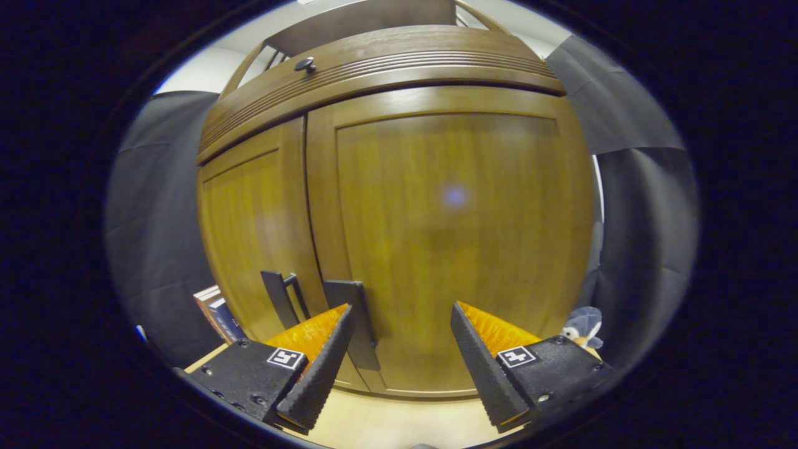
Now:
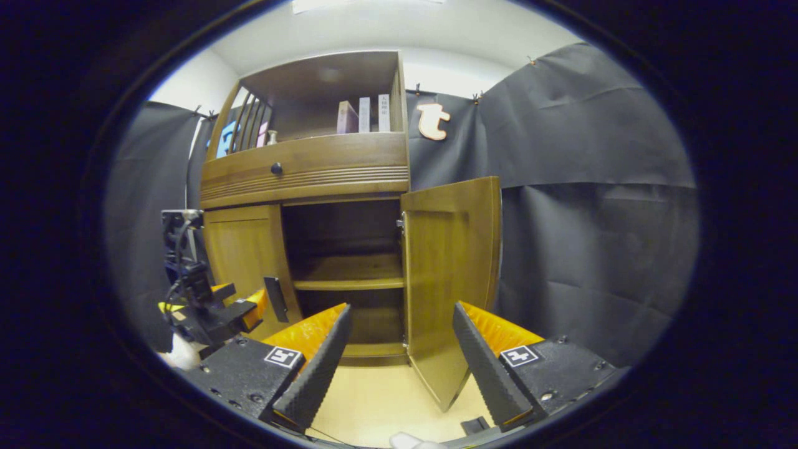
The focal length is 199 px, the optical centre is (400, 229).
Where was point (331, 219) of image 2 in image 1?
hidden
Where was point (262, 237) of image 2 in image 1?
[268, 187]
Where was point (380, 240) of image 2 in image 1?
hidden
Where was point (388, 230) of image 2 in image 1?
hidden
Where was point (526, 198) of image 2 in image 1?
[630, 165]
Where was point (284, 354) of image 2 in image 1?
on the gripper
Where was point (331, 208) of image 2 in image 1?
hidden
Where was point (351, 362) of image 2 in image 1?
[420, 395]
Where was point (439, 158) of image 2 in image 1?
hidden
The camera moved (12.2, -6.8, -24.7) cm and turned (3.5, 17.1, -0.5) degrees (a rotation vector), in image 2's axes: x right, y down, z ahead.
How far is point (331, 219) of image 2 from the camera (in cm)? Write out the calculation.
Same point in image 1: hidden, so can't triangulate
Depth by eye: about 76.4 cm
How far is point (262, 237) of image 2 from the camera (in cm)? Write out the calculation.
Same point in image 1: (268, 187)
Lens distortion: too large to triangulate
Depth by eye: about 38.7 cm
